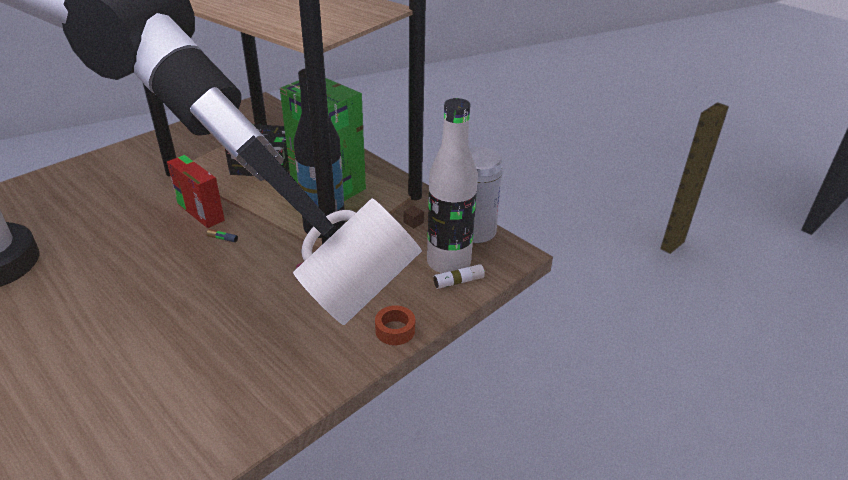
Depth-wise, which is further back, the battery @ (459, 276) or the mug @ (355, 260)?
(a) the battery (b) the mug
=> (a) the battery
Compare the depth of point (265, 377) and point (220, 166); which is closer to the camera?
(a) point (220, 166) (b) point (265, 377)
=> (b) point (265, 377)
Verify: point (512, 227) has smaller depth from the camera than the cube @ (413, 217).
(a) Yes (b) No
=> (b) No
